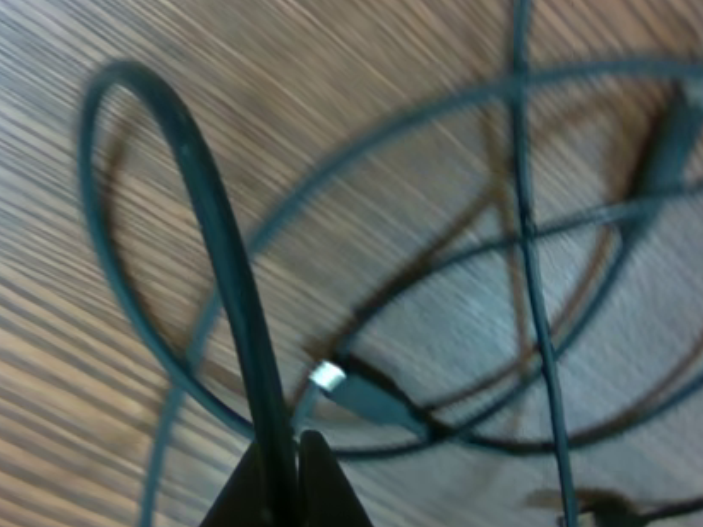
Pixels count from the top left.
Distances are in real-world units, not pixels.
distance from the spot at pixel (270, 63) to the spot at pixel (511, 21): 5.5 centimetres
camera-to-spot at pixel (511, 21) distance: 12.7 centimetres
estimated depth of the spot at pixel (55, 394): 13.6 centimetres
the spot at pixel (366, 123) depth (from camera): 12.8 centimetres
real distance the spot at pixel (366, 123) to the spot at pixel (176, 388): 8.3 centimetres
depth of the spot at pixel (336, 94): 12.4 centimetres
